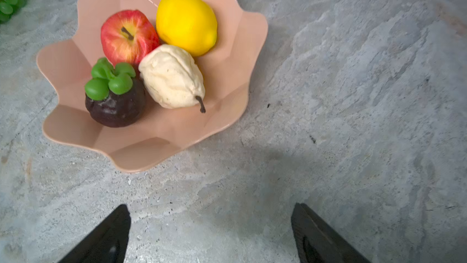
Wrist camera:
- If this photo were flipped top to bottom, which half would the part of the salmon-pink fruit bowl @ (138, 145) appear in, left or right?
- left
- Which half of the photo could you skip when looking for the red apple, right or left?
- right
- If the red apple were nudged away from the picture's centre line, which way would it travel, right or left?
- left
